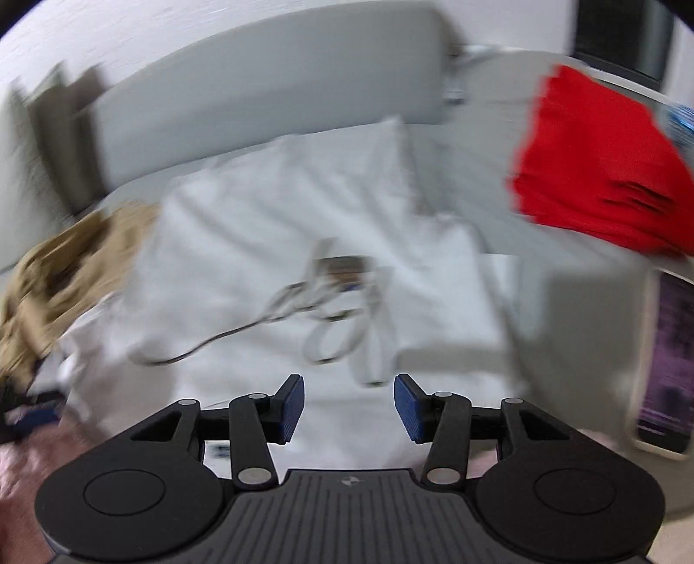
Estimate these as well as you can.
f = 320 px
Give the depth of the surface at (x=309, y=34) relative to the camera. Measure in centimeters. The distance from the camera to the surface at (x=309, y=34) is 46.4 centimeters.
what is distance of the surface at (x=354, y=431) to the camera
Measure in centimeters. Relative to the camera, the surface at (x=354, y=431) sits at a depth of 22.8 centimeters.
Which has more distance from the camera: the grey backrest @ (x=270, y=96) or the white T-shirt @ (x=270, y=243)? Checking the white T-shirt @ (x=270, y=243) against the grey backrest @ (x=270, y=96), the farther from the camera turns out to be the grey backrest.
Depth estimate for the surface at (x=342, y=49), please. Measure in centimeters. The surface at (x=342, y=49) sits 48.0 centimeters from the camera.
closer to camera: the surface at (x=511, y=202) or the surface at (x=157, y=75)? When the surface at (x=511, y=202) and the surface at (x=157, y=75) are compared by distance to the camera, the closer is the surface at (x=511, y=202).
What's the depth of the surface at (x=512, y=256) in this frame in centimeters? From the lens, the surface at (x=512, y=256) is about 30.4 centimeters away.
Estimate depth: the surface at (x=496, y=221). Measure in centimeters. The distance from the camera to the surface at (x=496, y=221) comes out to 33.8 centimeters.
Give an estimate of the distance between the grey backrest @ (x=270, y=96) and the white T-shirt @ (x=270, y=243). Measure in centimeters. The real-world distance between the grey backrest @ (x=270, y=96) and the white T-shirt @ (x=270, y=243) is approximately 38.4 centimeters.
